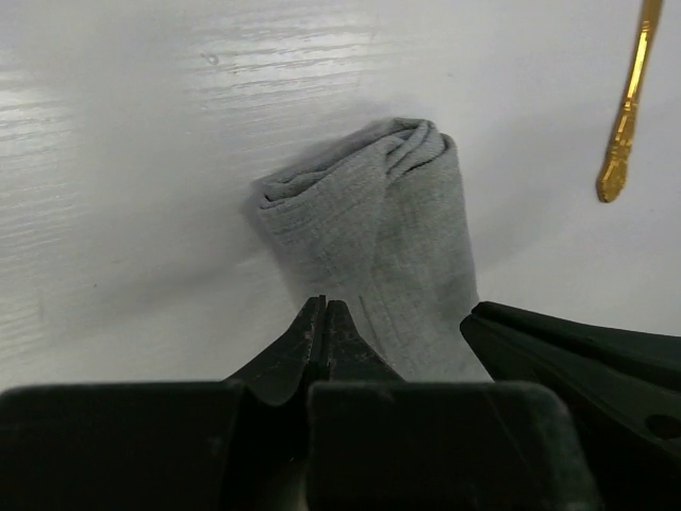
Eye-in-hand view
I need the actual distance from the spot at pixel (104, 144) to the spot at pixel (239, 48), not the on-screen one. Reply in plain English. Straight-line distance, the spot at pixel (104, 144) to the spot at pixel (239, 48): 5.8 centimeters.
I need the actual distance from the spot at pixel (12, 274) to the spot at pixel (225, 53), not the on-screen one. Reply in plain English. Straight-line distance, the spot at pixel (12, 274) to the spot at pixel (225, 53): 10.5 centimeters.
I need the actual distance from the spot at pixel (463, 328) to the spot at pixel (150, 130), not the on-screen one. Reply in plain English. Straight-line distance, the spot at pixel (463, 328) to the spot at pixel (150, 130): 14.2 centimeters.
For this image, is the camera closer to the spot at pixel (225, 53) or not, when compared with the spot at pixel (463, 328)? Yes
